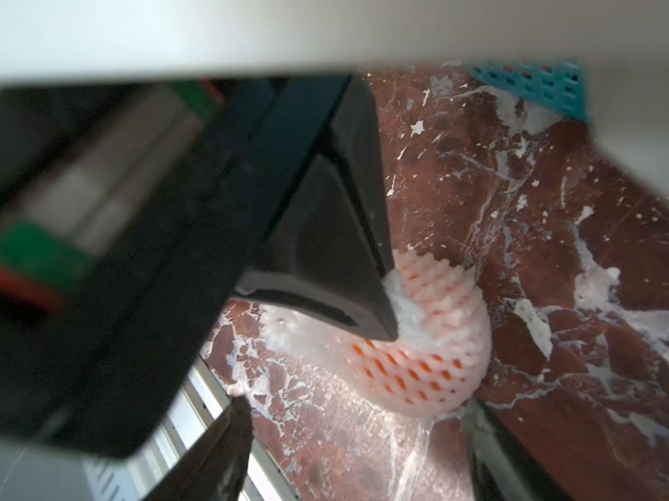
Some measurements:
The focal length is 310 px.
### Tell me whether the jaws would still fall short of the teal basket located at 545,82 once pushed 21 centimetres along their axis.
No

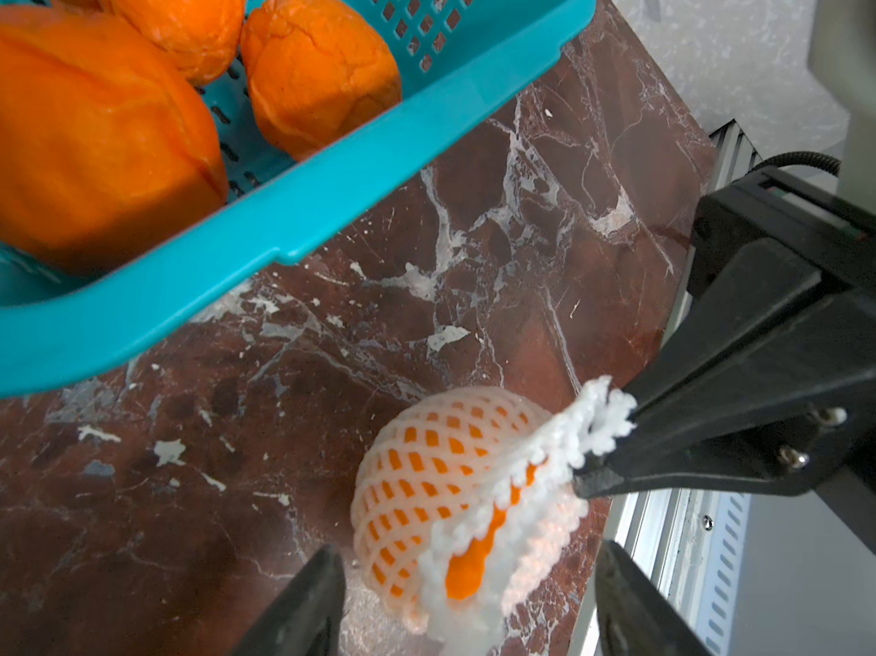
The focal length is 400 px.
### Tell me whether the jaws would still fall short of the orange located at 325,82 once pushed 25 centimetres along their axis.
No

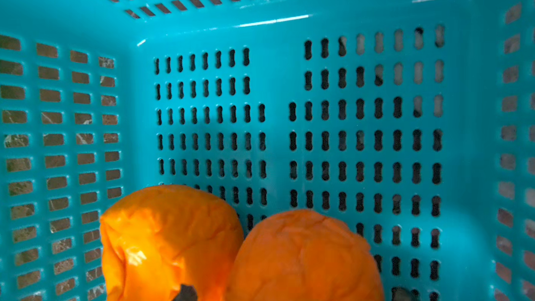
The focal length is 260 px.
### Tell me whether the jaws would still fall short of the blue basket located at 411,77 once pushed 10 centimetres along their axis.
No

